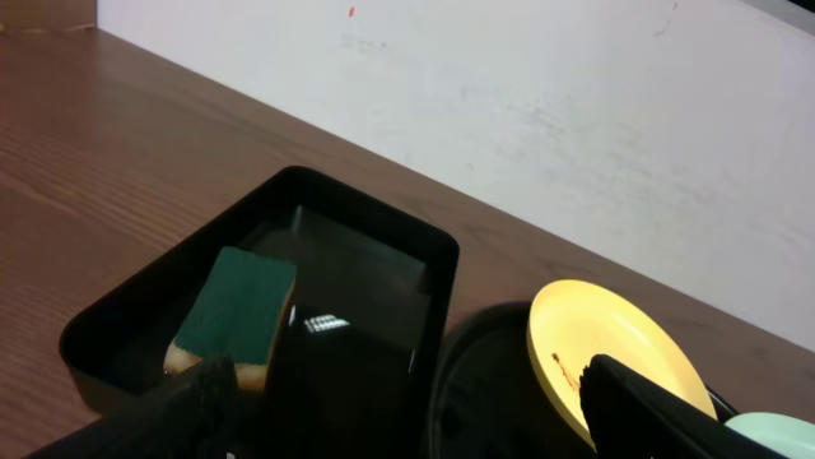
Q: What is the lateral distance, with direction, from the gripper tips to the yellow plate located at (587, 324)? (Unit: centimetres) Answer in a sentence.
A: To line the gripper up with the yellow plate located at (587, 324), it needs to move 18 centimetres right.
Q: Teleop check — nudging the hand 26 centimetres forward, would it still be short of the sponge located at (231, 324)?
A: no
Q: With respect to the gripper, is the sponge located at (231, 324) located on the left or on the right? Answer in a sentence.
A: To bring the tool in line with the sponge located at (231, 324), nudge it left.
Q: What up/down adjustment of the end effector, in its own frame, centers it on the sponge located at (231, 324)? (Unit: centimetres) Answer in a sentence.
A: The up/down offset of the sponge located at (231, 324) from the tool axis, in gripper coordinates, is 9 centimetres down.
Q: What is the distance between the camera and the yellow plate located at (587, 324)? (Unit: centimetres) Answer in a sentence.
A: The yellow plate located at (587, 324) sits 41 centimetres from the camera.
